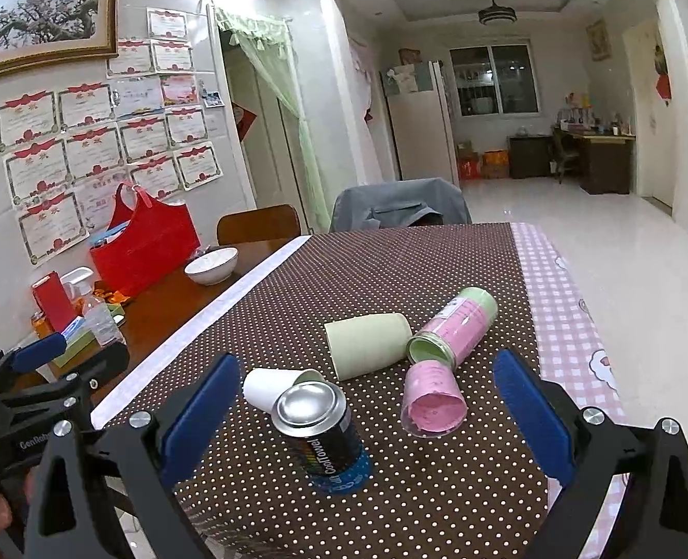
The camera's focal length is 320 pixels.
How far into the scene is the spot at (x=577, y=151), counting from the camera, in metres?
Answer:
About 3.053 metres.
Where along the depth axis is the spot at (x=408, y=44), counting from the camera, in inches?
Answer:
About 154.0 inches.
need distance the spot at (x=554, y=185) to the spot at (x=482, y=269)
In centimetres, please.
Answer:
About 395.8 centimetres.
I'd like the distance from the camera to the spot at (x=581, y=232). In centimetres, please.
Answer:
About 213.3 centimetres.
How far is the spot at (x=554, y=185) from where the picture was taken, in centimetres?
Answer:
About 341.6 centimetres.
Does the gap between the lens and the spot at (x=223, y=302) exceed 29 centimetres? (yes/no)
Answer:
Yes.
